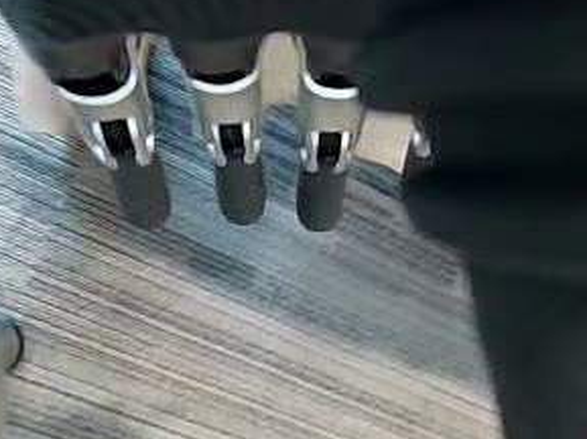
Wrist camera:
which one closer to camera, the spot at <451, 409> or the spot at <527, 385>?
the spot at <527, 385>

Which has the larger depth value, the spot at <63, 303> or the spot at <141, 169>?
the spot at <63, 303>

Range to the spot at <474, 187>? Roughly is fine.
~6 cm

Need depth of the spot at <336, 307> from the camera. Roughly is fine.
~62 cm

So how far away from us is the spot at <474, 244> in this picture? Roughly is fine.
~6 cm

